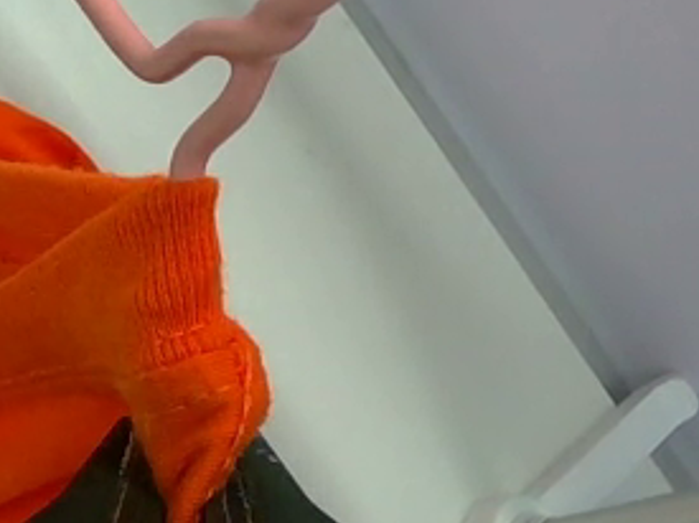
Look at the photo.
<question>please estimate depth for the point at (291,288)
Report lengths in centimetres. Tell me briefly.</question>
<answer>Seen from the camera, the point at (291,288) lies at a depth of 56.5 cm.</answer>
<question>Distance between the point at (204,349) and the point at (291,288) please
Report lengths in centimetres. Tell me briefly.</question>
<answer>The distance from the point at (204,349) to the point at (291,288) is 45.4 cm.</answer>
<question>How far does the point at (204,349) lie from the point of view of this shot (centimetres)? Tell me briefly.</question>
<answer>The point at (204,349) sits 11.1 cm from the camera.</answer>
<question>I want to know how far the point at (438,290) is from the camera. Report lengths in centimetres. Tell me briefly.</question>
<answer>The camera sees the point at (438,290) at a depth of 62.9 cm.</answer>
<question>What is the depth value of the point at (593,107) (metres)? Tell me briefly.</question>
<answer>From the viewpoint of this photo, the point at (593,107) is 0.632 m away.</answer>
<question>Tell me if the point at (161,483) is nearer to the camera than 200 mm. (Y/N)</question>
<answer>Y</answer>
